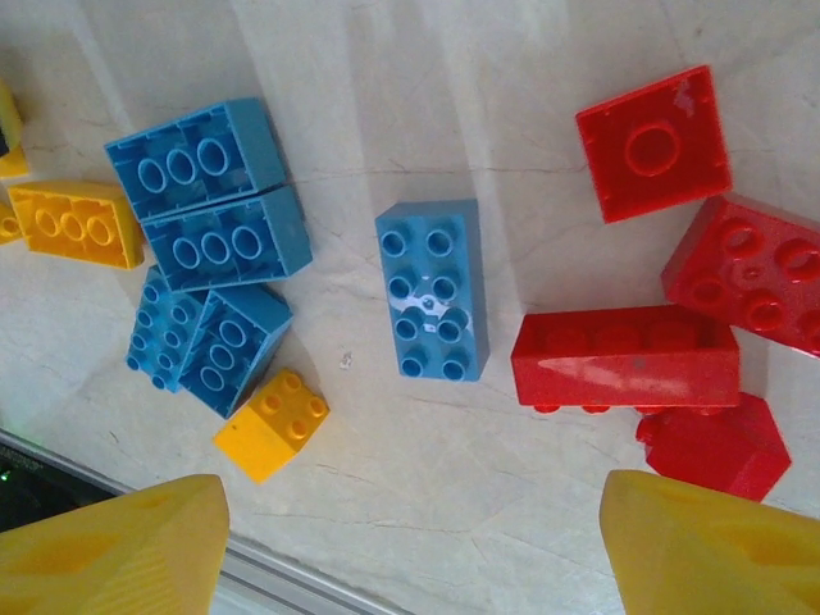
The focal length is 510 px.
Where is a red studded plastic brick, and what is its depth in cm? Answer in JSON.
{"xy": [659, 355], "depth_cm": 14.4}
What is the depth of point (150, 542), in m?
0.068
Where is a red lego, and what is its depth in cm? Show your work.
Position in the image: (654, 140)
Endpoints: (641, 89), (673, 204)
Size in pixels = √((673 − 641)² + (204 − 89)²) = 119 px
Real size ≈ 3.1 cm
Distance from the camera = focal length × real size ÷ size in pixels = 510 × 3.1 ÷ 119 = 13.3 cm
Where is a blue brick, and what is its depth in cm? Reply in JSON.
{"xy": [428, 240], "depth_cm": 16.3}
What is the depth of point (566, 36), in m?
0.145
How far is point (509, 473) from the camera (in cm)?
22.3
